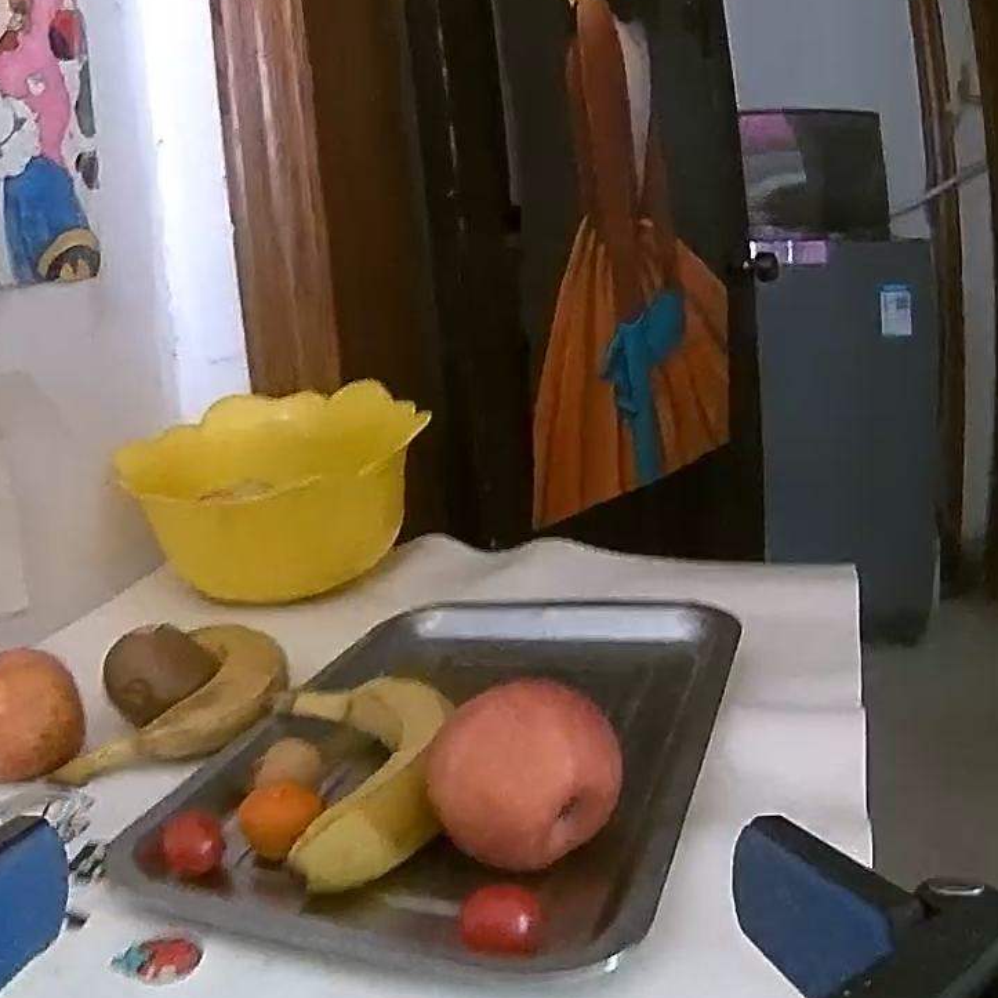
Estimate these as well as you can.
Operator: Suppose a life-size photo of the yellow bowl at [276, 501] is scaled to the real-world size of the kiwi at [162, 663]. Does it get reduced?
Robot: yes
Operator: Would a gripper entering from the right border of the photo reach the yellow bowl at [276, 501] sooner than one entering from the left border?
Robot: no
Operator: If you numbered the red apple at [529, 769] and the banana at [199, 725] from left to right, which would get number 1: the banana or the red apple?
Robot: the banana
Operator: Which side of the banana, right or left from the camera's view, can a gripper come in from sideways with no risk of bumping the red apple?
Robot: left
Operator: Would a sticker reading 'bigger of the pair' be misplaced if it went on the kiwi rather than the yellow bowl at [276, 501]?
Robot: yes
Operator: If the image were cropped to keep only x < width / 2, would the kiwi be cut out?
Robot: no
